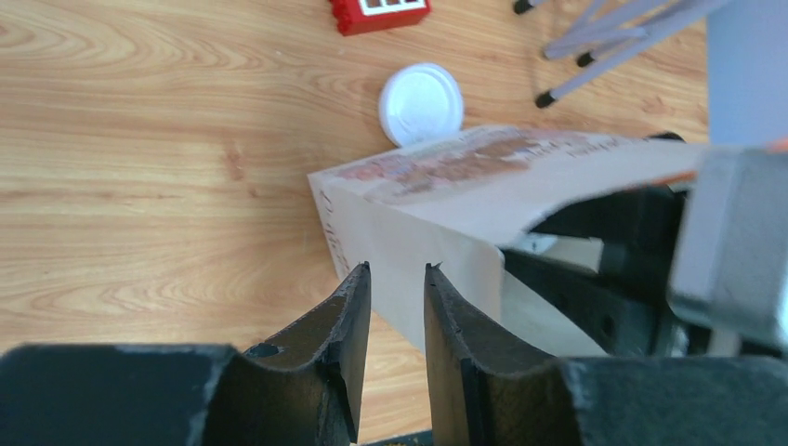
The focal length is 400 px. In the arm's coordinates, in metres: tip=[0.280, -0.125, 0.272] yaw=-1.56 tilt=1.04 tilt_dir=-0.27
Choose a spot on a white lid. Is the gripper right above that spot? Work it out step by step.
White lid: at (419, 109)
Where the gripper would land: (282, 264)
Offset right in the image ≈ 0.131 m
Offset up in the image ≈ 0.166 m
Image right, in the arm's axes = (cos(yaw), sin(yaw)) = (cos(-1.56), sin(-1.56)) = (0.011, -1.000)
Image up, in the arm's axes = (-sin(yaw), cos(yaw)) = (1.000, 0.011)
Move = offset right × image right + offset up × image up = 0.131 × (0.011, -1.000) + 0.166 × (1.000, 0.011) = (0.167, -0.129) m
Goal = tip + move = (0.280, -0.125) + (0.167, -0.129) = (0.447, -0.254) m
Length of the move = √(0.167² + (-0.129)²) = 0.211 m
Lined up (within 0.02 m)? 0.211 ≥ 0.02, so no
